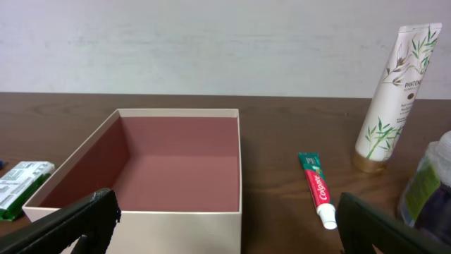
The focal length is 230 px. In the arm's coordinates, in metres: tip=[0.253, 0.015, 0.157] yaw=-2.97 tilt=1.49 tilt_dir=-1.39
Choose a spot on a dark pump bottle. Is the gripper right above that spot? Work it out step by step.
Dark pump bottle: at (426, 187)
Where the gripper would land: below the picture
Error right in the picture ≈ 0.203 m
Error up in the picture ≈ 0.109 m
Picture right, in the arm's axes = (cos(yaw), sin(yaw)) = (cos(-2.97), sin(-2.97)) = (-0.985, -0.171)
Picture up, in the arm's axes = (-sin(yaw), cos(yaw)) = (0.171, -0.985)
Move = error right × picture right + error up × picture up = 0.203 × (-0.985, -0.171) + 0.109 × (0.171, -0.985) = (-0.181, -0.142) m
Goal = tip + move = (0.253, 0.015) + (-0.181, -0.142) = (0.072, -0.127) m
Distance to move = √((-0.181)² + (-0.142)²) = 0.230 m
Lined up (within 0.02 m)? 0.230 ≥ 0.02, so no
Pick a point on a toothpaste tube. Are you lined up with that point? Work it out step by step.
Toothpaste tube: at (316, 190)
Where the gripper would land: below the picture
Error right in the picture ≈ 0.114 m
Error up in the picture ≈ 0.158 m
Picture right, in the arm's axes = (cos(yaw), sin(yaw)) = (cos(-2.97), sin(-2.97)) = (-0.985, -0.171)
Picture up, in the arm's axes = (-sin(yaw), cos(yaw)) = (0.171, -0.985)
Move = error right × picture right + error up × picture up = 0.114 × (-0.985, -0.171) + 0.158 × (0.171, -0.985) = (-0.085, -0.175) m
Goal = tip + move = (0.253, 0.015) + (-0.085, -0.175) = (0.168, -0.160) m
Distance to move = √((-0.085)² + (-0.175)²) = 0.195 m
Lined up (within 0.02 m)? 0.195 ≥ 0.02, so no
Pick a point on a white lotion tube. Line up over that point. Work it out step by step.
White lotion tube: at (391, 92)
Where the gripper would land: below the picture
Error right in the picture ≈ 0.211 m
Error up in the picture ≈ 0.209 m
Picture right, in the arm's axes = (cos(yaw), sin(yaw)) = (cos(-2.97), sin(-2.97)) = (-0.985, -0.171)
Picture up, in the arm's axes = (-sin(yaw), cos(yaw)) = (0.171, -0.985)
Move = error right × picture right + error up × picture up = 0.211 × (-0.985, -0.171) + 0.209 × (0.171, -0.985) = (-0.172, -0.242) m
Goal = tip + move = (0.253, 0.015) + (-0.172, -0.242) = (0.081, -0.227) m
Distance to move = √((-0.172)² + (-0.242)²) = 0.297 m
Lined up before moving (within 0.02 m)? 0.297 ≥ 0.02, so no
